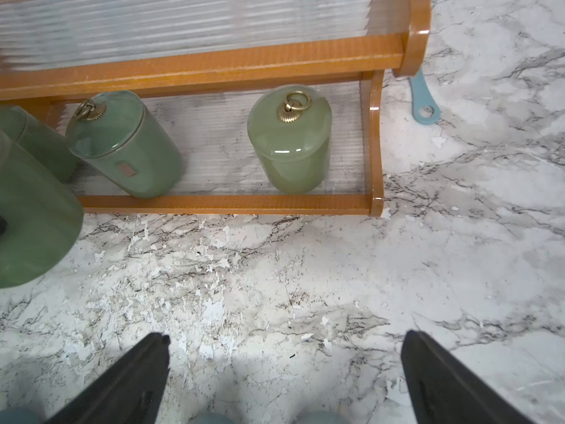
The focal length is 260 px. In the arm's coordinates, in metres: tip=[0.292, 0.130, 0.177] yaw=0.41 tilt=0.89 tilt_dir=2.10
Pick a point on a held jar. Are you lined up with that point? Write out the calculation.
Held jar: at (32, 135)
Spot straight below the gripper: (306, 335)
Offset right in the image ≈ -0.292 m
Offset up in the image ≈ 0.186 m
Image right, in the arm's axes = (cos(yaw), sin(yaw)) = (cos(0.41), sin(0.41)) = (0.917, 0.399)
Image up, in the arm's axes = (-sin(yaw), cos(yaw)) = (-0.399, 0.917)
Move = offset right · image right + offset up · image up = -0.292 · (0.917, 0.399) + 0.186 · (-0.399, 0.917) = (-0.342, 0.054) m
New position = tip + move = (0.292, 0.130) + (-0.342, 0.054) = (-0.050, 0.184) m
Distance to move = √((-0.342)² + 0.054²) = 0.346 m
Lined up (within 0.02 m)? 0.346 ≥ 0.02, so no
